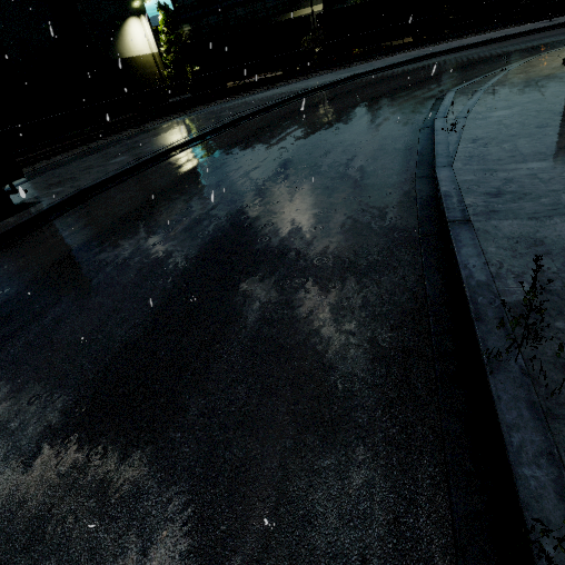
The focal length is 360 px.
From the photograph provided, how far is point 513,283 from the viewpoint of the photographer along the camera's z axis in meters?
4.02

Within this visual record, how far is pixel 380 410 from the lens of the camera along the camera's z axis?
10.9ft

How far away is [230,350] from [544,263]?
3.95 meters

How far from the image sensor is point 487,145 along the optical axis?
7.94 meters

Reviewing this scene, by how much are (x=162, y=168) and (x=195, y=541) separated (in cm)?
1355

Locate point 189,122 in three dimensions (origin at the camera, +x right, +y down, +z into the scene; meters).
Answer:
(-5.46, -9.38, 21.45)

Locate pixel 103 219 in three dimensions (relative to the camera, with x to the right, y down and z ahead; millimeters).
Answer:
(-4994, -1743, 10155)

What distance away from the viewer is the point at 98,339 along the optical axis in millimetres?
5303

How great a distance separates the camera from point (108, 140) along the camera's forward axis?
23.2m

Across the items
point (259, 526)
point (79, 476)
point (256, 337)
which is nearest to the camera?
point (259, 526)

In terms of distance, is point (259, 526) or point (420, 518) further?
point (259, 526)

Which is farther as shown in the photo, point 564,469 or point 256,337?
point 256,337

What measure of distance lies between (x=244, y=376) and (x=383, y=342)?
1.65m

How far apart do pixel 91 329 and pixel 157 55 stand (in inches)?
2052

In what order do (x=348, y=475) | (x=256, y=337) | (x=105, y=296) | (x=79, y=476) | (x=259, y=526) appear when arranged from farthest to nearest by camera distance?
(x=105, y=296)
(x=256, y=337)
(x=79, y=476)
(x=348, y=475)
(x=259, y=526)

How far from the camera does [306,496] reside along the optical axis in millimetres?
2826

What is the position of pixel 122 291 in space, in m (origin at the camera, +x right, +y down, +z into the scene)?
(-2.83, 0.18, 6.38)

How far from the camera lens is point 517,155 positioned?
7115 millimetres

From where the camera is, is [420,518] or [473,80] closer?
[420,518]

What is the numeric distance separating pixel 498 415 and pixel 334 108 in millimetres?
17141

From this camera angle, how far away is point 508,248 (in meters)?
4.59

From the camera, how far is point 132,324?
215 inches

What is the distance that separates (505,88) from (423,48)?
25.3m
